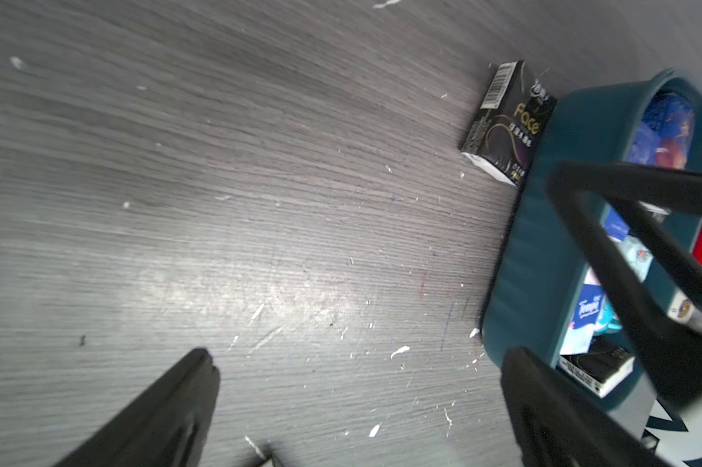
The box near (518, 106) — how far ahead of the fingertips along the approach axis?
Estimated 13.6 centimetres.

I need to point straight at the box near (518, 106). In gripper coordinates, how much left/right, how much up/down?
Go 10.5 centimetres to the right and 4.4 centimetres up.

